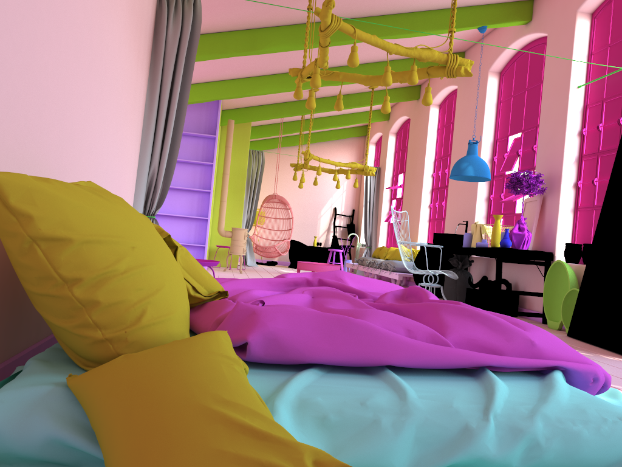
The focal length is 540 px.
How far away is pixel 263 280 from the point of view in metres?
2.80

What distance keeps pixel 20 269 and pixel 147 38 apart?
3431mm

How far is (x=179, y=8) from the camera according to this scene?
15.4ft

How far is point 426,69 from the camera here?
16.5 feet

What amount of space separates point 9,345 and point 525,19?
719 centimetres

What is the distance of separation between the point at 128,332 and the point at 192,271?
870 millimetres

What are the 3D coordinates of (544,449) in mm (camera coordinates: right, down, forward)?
(683, 614, 1576)

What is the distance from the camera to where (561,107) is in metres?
6.26

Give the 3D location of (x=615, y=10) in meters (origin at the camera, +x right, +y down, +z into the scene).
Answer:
(3.30, -2.48, 5.83)

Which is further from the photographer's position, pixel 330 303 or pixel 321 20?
pixel 321 20

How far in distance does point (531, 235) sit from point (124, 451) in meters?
5.92

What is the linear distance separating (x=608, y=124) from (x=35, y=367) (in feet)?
19.6

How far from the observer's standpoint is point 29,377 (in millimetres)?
1502

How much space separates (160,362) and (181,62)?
3.84 metres

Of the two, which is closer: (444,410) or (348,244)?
(444,410)

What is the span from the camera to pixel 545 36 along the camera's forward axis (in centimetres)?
707

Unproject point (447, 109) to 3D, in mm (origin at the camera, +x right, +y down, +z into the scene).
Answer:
(2573, -2450, 10163)

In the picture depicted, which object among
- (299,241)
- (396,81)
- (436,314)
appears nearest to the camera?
(436,314)

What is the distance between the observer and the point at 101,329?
1517mm

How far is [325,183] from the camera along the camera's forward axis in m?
15.1

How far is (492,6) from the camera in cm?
699

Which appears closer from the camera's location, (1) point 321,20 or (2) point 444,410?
(2) point 444,410

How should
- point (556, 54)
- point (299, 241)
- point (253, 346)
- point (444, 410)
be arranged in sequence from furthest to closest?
point (299, 241) → point (556, 54) → point (253, 346) → point (444, 410)
